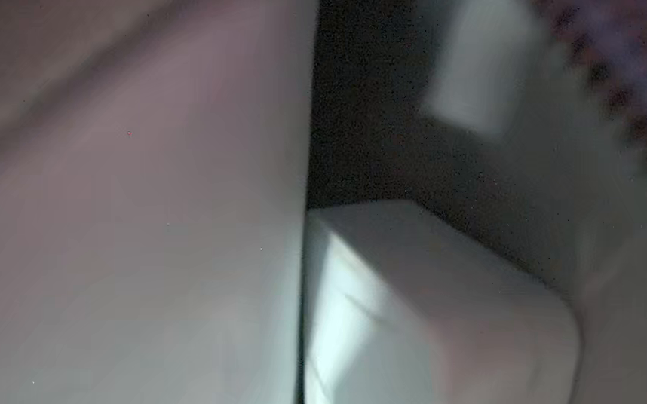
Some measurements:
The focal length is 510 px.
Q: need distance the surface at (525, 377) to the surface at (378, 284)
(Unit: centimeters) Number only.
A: 2.4
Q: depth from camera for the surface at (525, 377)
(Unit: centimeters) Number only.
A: 6.5
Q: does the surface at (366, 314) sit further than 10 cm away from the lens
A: nope
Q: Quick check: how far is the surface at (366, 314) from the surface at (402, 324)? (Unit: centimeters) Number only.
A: 0.9
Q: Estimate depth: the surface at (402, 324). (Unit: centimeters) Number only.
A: 6.9
